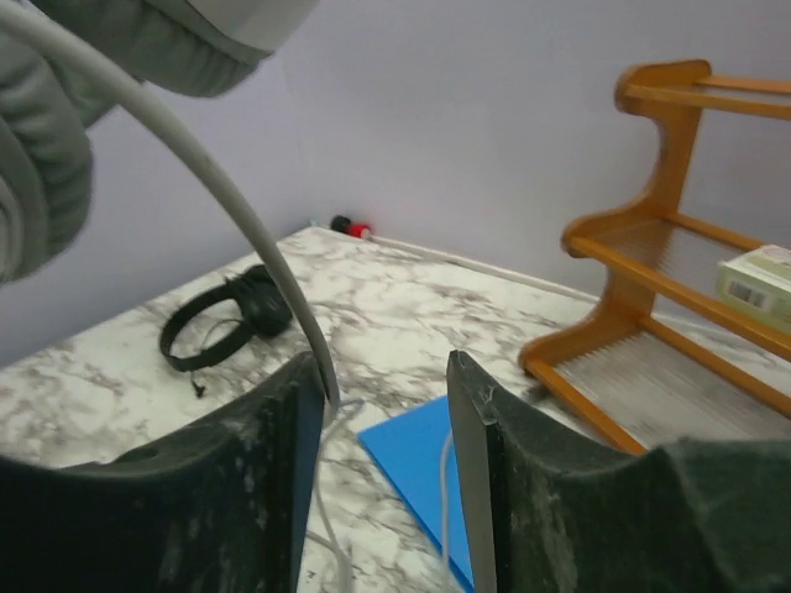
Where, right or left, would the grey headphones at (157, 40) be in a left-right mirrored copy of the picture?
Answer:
Right
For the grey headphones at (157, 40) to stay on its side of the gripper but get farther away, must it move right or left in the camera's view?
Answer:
Left
